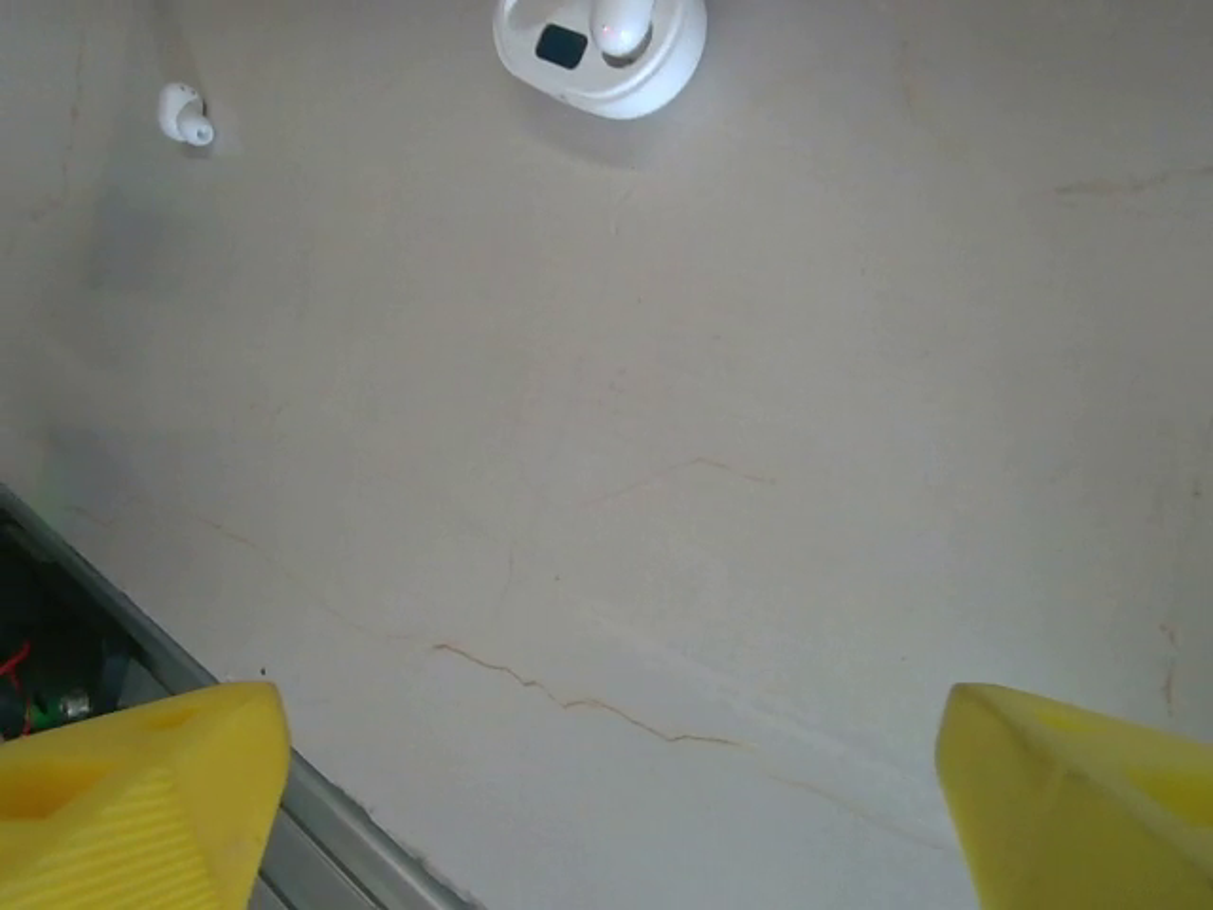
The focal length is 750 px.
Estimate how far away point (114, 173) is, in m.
0.336
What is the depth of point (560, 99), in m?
0.190
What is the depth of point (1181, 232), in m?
0.129
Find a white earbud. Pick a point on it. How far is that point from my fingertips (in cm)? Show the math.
Where the fingertips would meet: at (613, 721), depth ≈ 9.4 cm
White earbud: at (616, 38), depth ≈ 16.8 cm
Forward = object depth − fingertip depth = 16.8 − 9.4 = 7.4 cm
Right of the fingertips ≈ 0.2 cm
Down from the fingertips ≈ -12.8 cm
Total distance = √(forward² + right² + down²) = √(7.4² + 0.2² + (-12.8)²) = 14.8 cm
